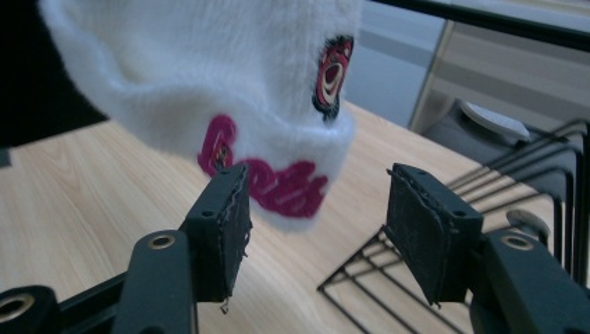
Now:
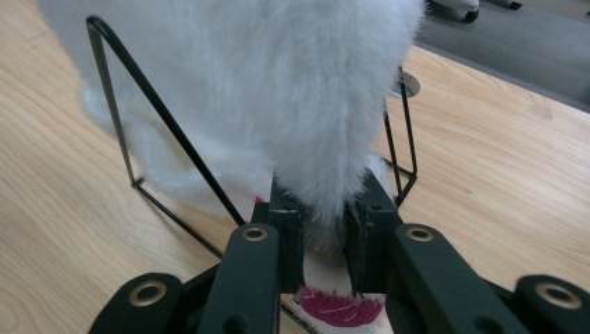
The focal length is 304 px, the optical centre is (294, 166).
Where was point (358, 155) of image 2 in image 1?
moved
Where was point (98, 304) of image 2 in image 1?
out of view
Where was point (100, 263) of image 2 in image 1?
out of view
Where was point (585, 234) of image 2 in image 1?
out of view
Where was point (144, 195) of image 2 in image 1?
[328, 300]
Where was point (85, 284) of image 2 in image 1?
out of view
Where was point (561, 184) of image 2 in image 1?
out of view
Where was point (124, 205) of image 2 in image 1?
[313, 307]
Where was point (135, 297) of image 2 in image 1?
on the gripper
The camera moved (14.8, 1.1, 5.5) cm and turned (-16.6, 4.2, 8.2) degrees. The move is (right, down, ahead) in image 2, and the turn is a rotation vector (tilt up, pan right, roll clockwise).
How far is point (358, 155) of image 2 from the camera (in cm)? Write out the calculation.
In image 1: it moved, so can't triangulate
Estimated depth ≈ 8.0 cm
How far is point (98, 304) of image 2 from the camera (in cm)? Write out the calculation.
In image 1: out of view, so can't triangulate
Estimated depth ≈ 20.4 cm
